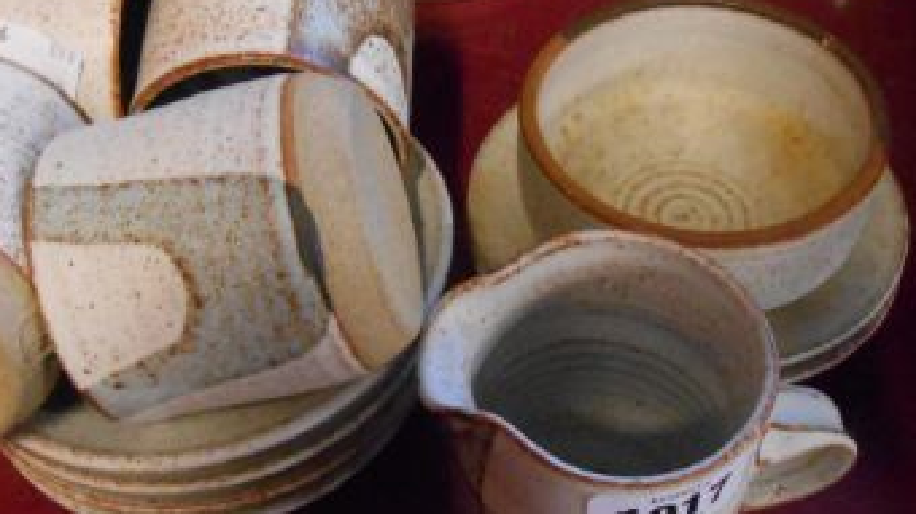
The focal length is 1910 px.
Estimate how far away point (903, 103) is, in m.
0.789
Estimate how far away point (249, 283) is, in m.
0.560
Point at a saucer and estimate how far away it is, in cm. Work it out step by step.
Position in the image: (790, 324)
Opposite edges: (467, 195), (887, 302)
Size in pixels = sqrt((887 - 467)**2 + (302 - 195)**2) = 433 px
Actual size ~ 14.9 cm
Distance = focal length * actual size / size in pixels = 1910 * 14.9 / 433 = 65.7 cm
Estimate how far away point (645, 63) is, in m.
0.721
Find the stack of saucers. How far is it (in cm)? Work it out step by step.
Position in the image: (235, 439)
Opposite edges: (74, 509), (445, 273)
Size in pixels = sqrt((445 - 74)**2 + (509 - 273)**2) = 440 px
Actual size ~ 14.2 cm
Distance = focal length * actual size / size in pixels = 1910 * 14.2 / 440 = 61.6 cm
